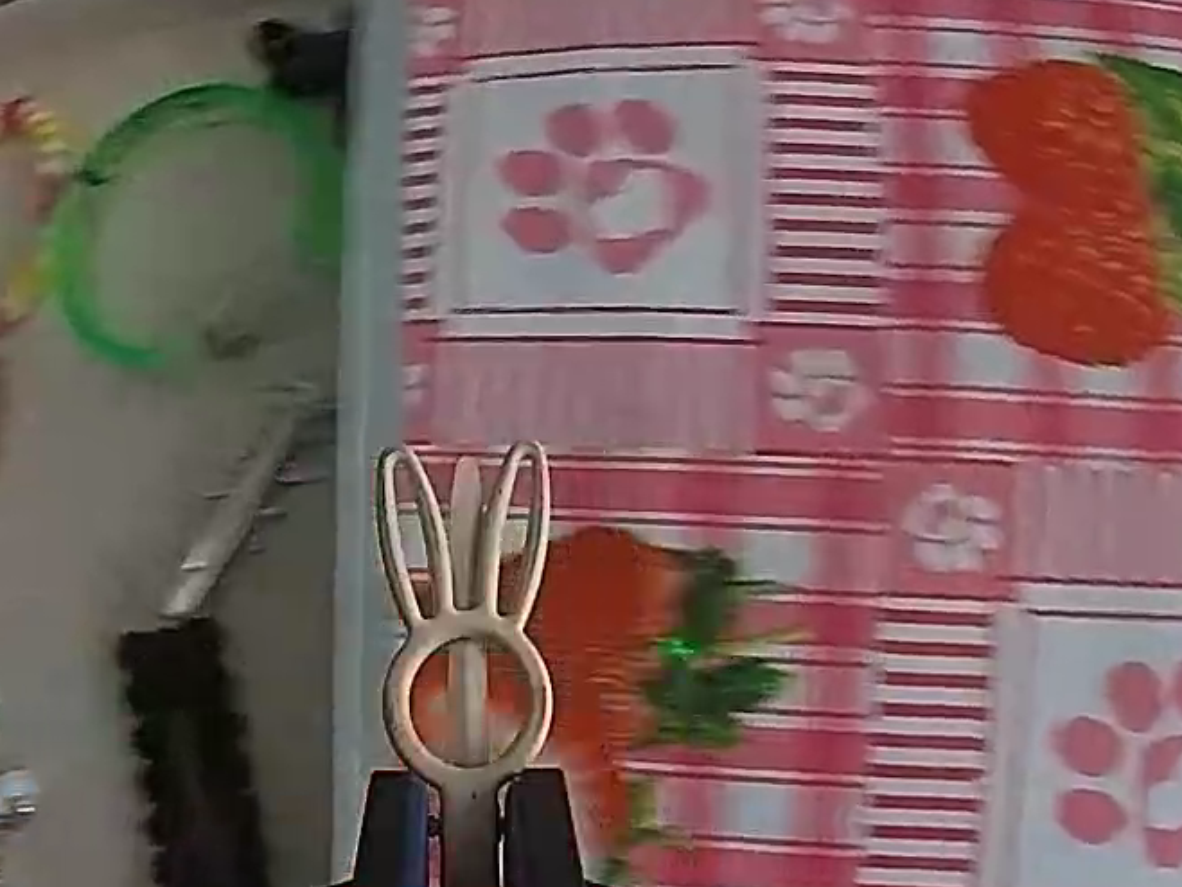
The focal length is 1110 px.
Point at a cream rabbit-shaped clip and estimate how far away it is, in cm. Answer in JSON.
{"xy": [460, 613], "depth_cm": 12.9}
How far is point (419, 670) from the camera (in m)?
0.129
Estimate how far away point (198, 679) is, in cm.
24.1
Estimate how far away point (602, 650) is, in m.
0.229
